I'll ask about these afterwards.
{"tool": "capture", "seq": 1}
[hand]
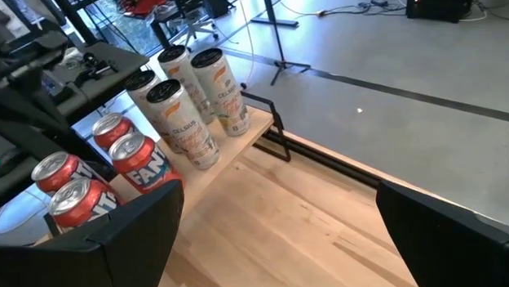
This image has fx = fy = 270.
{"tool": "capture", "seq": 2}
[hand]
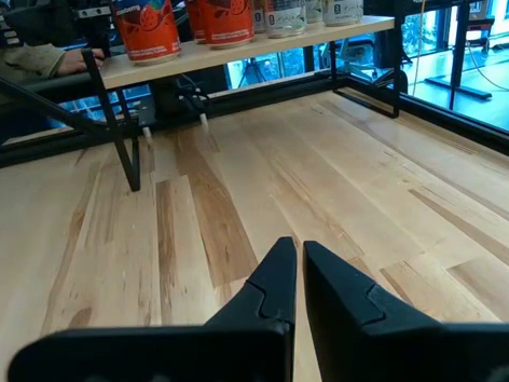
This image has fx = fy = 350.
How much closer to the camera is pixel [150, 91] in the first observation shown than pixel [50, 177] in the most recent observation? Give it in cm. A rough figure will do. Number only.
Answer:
17
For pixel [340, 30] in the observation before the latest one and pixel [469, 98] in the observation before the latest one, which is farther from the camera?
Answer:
pixel [340, 30] in the observation before the latest one
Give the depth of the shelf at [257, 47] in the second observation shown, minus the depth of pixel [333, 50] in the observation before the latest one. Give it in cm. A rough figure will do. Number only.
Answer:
-207
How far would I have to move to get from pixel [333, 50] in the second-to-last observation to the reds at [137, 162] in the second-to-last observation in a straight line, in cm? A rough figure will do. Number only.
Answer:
251
